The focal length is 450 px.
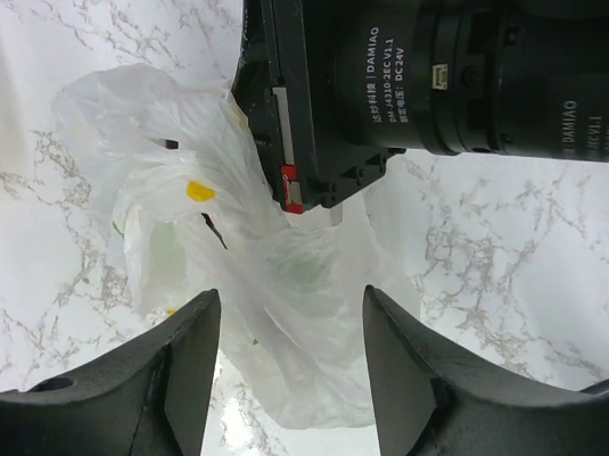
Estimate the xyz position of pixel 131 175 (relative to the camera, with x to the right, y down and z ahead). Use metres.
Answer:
(-0.081, -0.024, 0.208)

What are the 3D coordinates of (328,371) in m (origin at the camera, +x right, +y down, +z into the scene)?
(0.012, 0.073, 0.224)

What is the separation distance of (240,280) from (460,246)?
1.038 feet

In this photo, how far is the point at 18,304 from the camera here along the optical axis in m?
0.432

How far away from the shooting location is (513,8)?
0.120m

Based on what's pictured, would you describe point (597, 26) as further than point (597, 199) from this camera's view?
No

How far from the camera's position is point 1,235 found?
43.3 cm

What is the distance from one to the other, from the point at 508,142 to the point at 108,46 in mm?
432

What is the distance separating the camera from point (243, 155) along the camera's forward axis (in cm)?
19.9

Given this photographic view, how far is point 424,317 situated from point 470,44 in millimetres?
367

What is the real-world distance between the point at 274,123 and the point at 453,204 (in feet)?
1.099

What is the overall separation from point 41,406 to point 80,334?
0.446m

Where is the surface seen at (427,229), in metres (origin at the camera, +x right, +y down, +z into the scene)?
(0.126, 0.002, 0.459)

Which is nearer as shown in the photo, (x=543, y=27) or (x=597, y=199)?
(x=543, y=27)

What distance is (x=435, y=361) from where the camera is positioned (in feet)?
0.298

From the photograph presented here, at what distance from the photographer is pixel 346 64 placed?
0.499 ft

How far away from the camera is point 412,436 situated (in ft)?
0.293

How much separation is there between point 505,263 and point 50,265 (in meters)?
0.463

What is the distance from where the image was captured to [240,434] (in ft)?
1.449

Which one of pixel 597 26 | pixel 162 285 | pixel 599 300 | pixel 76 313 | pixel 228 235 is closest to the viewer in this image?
pixel 597 26

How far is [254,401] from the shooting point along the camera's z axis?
44.2 cm

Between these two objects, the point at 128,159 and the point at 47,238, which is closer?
the point at 128,159

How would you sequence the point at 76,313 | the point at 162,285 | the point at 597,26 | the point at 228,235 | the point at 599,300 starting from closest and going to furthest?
the point at 597,26
the point at 228,235
the point at 162,285
the point at 76,313
the point at 599,300
